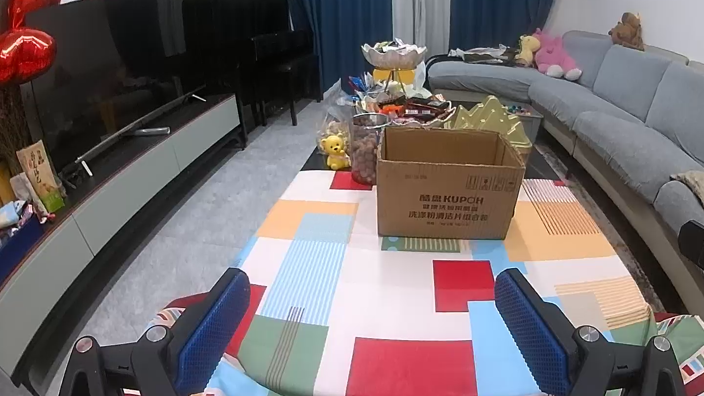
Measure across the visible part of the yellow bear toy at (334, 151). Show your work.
Physical size ≈ 8.6 cm
Edges: (329, 136), (340, 169)
Apparent size = sqrt((340 - 329)^2 + (169 - 136)^2) = 35 px
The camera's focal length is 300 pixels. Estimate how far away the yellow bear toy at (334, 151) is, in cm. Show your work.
Distance from the camera = focal length * physical size / apparent size = 300 * 8.6 / 35 = 73.7 cm
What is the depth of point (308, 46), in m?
2.641
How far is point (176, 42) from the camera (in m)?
1.402
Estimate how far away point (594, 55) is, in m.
1.798
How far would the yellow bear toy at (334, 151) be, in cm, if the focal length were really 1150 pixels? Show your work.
Distance from the camera = focal length * physical size / apparent size = 1150 * 8.6 / 35 = 282.6 cm
